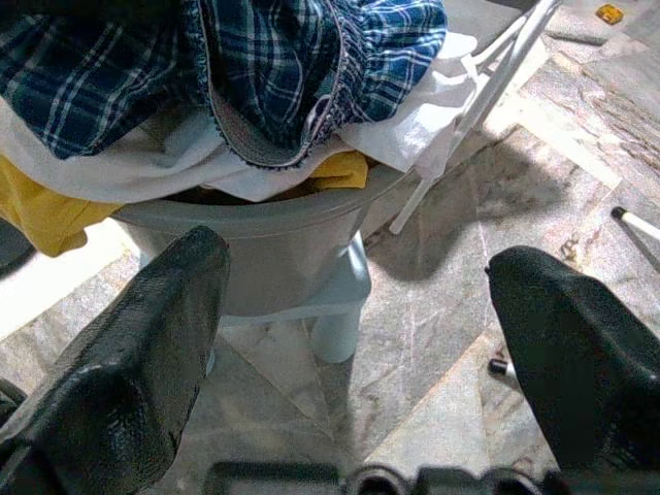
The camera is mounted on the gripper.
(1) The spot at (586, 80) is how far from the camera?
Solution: 128.2 centimetres.
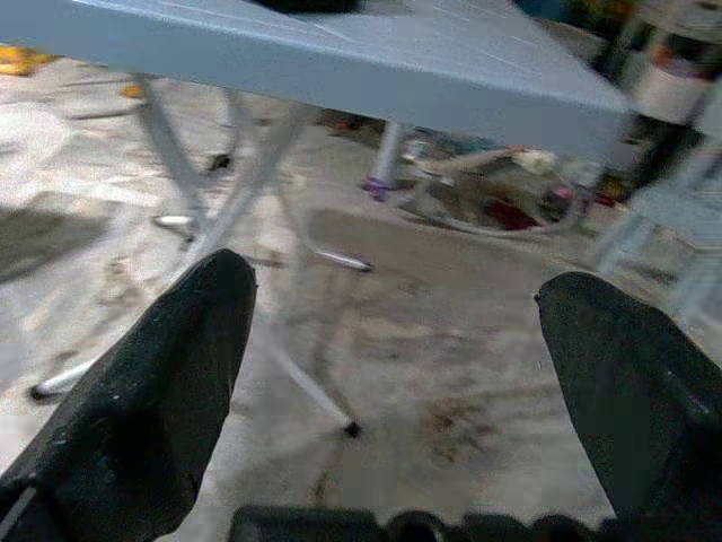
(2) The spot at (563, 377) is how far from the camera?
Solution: 9.5 centimetres.
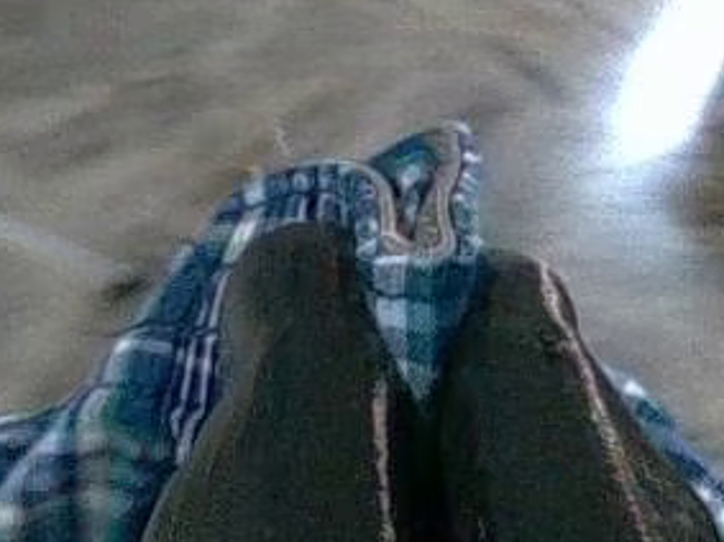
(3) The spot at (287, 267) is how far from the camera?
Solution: 8.3 centimetres.
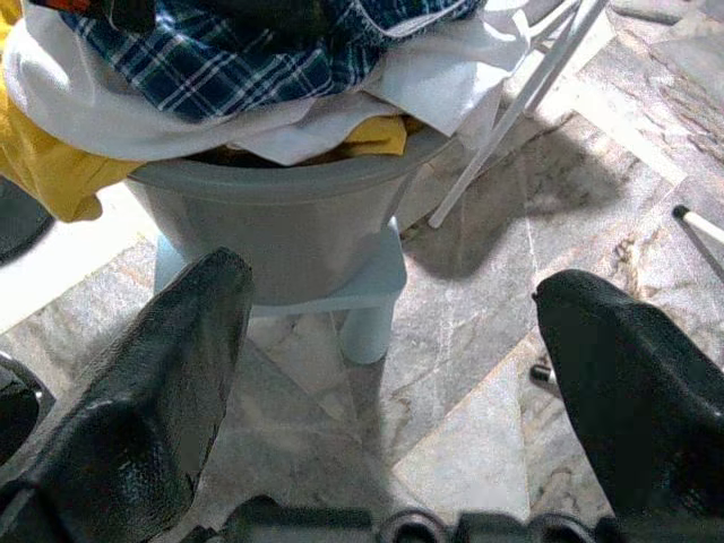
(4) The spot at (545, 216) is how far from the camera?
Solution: 99.1 centimetres.
